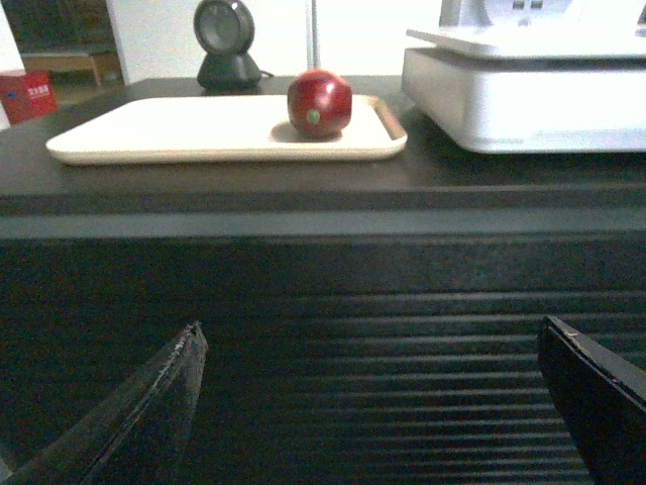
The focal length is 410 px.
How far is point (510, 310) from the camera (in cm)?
32.6
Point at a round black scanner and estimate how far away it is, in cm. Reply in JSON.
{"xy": [227, 45], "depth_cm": 63.8}
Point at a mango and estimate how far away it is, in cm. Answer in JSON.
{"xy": [320, 104], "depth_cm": 35.1}
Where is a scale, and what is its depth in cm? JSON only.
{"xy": [525, 96], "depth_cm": 27.7}
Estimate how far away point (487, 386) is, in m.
0.37
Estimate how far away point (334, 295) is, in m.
0.32
